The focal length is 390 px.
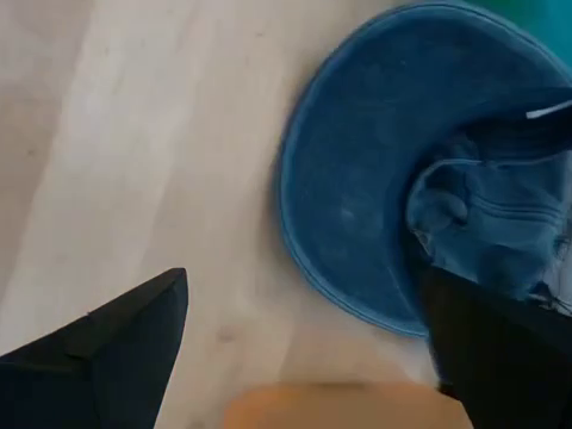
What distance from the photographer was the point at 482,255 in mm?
270

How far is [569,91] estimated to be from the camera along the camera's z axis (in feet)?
0.728

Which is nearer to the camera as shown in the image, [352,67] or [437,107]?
[352,67]

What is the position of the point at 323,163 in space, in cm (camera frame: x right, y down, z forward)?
(1.9, -2.6, 20.3)

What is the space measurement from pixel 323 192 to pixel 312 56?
0.071m

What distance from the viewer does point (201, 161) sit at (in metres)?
0.176

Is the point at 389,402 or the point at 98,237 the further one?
the point at 389,402

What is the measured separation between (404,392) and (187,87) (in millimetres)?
232

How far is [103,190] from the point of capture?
0.154 metres

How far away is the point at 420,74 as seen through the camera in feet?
0.671

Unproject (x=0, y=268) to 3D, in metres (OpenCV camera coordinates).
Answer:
(-0.107, 0.020, 0.138)

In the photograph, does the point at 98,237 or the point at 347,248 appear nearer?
the point at 98,237

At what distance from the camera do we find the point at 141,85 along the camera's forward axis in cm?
15.7

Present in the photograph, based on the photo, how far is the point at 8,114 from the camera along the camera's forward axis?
0.436 ft

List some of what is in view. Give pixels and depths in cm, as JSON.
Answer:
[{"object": "far-middle hat", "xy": [393, 179], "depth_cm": 23.2}]

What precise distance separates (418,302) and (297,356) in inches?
3.23

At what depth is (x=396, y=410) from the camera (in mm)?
226

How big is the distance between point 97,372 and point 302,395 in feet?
0.578
